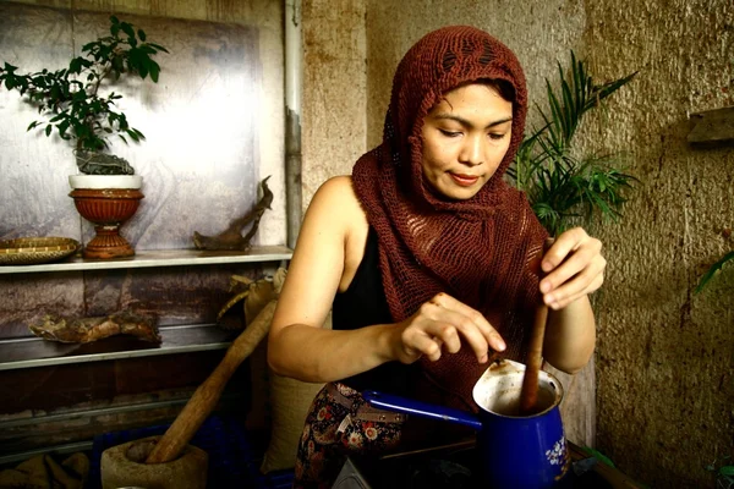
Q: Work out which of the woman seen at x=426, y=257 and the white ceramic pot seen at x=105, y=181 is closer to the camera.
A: The woman.
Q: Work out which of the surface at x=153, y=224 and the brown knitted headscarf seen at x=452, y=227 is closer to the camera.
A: The brown knitted headscarf seen at x=452, y=227.
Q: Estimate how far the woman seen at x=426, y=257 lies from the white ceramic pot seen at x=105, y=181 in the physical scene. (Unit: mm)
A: Around 1261mm.
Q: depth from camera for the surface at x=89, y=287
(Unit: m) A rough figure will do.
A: Around 2.18m.
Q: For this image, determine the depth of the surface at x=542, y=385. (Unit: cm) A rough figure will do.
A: Around 75cm.
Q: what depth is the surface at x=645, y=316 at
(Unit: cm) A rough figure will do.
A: Around 116cm.
